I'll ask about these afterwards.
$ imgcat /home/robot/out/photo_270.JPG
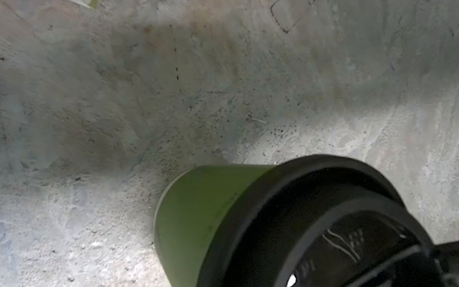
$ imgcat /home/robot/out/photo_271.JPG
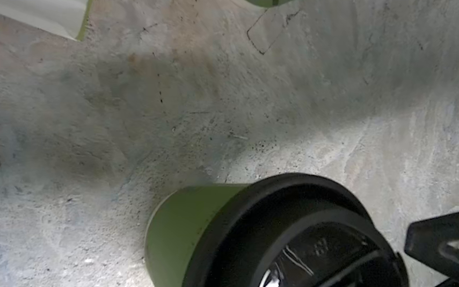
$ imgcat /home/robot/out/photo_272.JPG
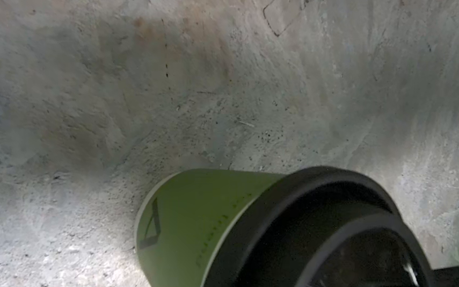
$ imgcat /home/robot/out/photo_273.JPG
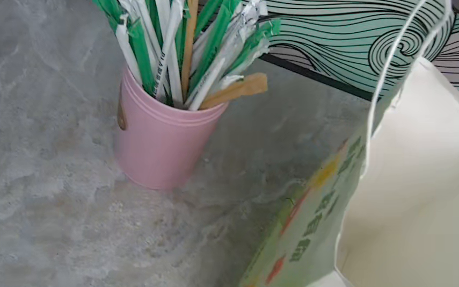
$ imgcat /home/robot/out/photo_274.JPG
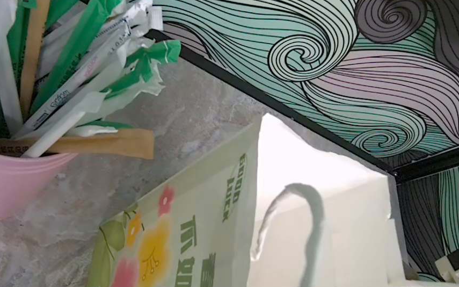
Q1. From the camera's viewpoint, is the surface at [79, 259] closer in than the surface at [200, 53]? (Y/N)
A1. Y

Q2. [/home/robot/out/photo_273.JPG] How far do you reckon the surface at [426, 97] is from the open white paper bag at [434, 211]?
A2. 116 millimetres

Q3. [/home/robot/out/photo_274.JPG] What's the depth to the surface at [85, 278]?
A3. 357 millimetres

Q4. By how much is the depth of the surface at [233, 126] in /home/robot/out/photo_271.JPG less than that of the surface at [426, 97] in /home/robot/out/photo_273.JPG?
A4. 50 millimetres

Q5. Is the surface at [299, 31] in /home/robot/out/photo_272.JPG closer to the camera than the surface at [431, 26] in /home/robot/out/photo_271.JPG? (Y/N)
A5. Y

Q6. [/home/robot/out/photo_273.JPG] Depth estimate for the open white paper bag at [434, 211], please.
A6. 344 millimetres

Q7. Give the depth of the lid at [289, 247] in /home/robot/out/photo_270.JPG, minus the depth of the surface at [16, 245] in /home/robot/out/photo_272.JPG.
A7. -73 millimetres

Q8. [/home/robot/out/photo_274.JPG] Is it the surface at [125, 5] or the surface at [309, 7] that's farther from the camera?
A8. The surface at [309, 7]

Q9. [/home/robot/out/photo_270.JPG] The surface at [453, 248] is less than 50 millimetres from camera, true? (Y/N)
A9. N

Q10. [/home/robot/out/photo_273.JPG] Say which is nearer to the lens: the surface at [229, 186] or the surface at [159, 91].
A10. The surface at [159, 91]

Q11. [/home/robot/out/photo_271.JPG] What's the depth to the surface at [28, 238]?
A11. 192 millimetres

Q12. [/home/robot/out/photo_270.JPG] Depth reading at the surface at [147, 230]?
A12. 207 millimetres

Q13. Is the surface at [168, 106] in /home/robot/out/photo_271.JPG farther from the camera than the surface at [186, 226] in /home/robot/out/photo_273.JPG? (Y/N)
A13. N

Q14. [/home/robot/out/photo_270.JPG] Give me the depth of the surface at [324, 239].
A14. 101 millimetres

